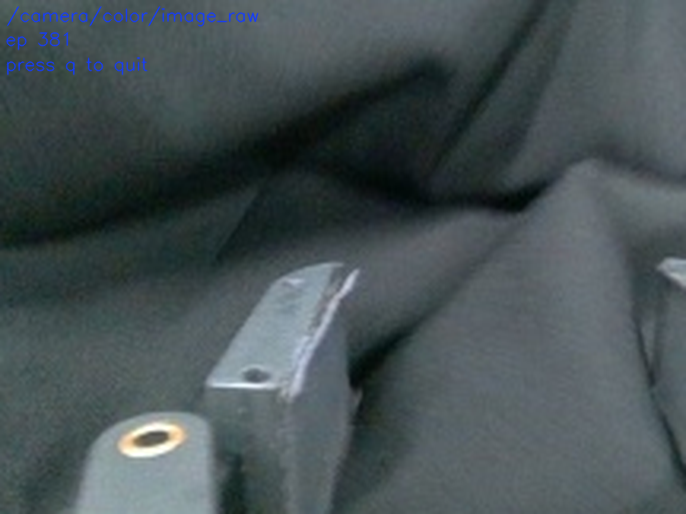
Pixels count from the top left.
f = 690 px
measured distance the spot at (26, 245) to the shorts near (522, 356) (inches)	4.3
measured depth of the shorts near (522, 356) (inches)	4.7
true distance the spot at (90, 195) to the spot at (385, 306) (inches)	2.8
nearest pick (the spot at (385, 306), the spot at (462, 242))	spot at (385, 306)
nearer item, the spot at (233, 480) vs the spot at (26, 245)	spot at (233, 480)
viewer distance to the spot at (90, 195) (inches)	6.2
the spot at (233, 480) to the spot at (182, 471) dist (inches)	0.3
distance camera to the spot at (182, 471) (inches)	2.7
